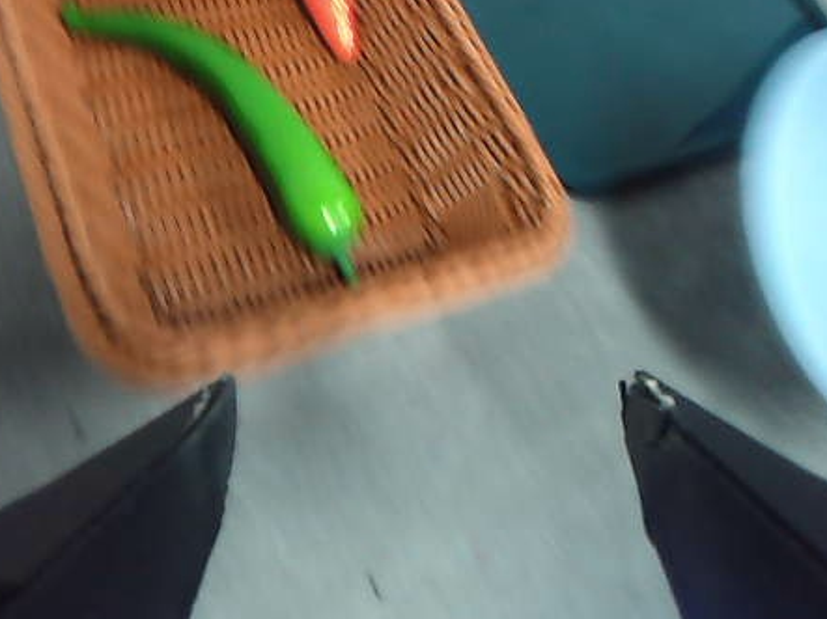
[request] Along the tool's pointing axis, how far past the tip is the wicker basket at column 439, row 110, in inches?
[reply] 10.5
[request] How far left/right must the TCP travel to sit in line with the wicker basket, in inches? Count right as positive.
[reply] 0.1
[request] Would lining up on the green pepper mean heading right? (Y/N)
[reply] N
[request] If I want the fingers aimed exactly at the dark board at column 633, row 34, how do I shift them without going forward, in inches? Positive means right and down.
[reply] [4.7, -0.2]
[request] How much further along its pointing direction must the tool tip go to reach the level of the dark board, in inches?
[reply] 15.9
